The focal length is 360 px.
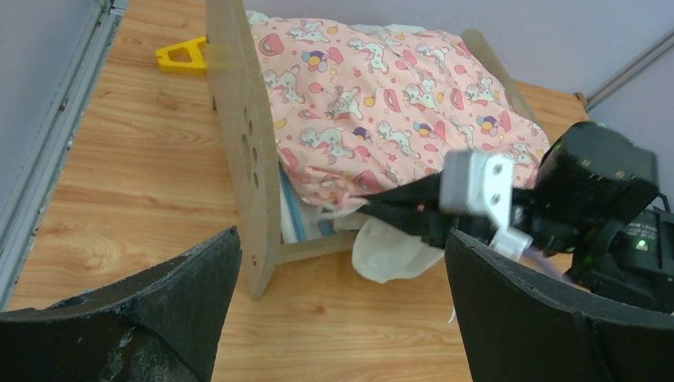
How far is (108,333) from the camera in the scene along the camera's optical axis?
0.066 m

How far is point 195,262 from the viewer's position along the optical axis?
10.4 centimetres

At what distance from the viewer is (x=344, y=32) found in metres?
0.489

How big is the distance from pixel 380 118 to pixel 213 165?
0.856ft

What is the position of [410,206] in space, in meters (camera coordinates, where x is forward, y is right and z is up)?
(0.323, 0.067, -0.014)

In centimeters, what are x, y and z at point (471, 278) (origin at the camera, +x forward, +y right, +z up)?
(11.7, 4.5, -2.9)

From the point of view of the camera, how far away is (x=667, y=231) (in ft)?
0.907

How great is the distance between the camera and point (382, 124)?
45.2cm

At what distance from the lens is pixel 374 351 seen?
0.472m

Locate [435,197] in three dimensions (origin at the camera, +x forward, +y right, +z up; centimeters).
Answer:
(29.1, 8.1, -0.5)

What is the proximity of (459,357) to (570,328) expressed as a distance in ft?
1.644

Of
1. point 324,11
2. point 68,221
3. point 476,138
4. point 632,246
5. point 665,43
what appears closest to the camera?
point 632,246

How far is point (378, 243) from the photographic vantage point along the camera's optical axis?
0.388m

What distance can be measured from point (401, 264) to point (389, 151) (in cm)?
13.4

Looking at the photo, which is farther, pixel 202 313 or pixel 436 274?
pixel 436 274

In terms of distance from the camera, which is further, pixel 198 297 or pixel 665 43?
pixel 665 43

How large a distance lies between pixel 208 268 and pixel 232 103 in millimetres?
322

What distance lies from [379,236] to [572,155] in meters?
0.199

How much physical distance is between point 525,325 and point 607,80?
1.135 meters

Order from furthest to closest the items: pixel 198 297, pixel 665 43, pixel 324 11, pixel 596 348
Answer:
1. pixel 665 43
2. pixel 324 11
3. pixel 198 297
4. pixel 596 348

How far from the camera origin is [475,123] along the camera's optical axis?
20.98 inches

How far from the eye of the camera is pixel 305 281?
492mm

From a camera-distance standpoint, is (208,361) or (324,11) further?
(324,11)
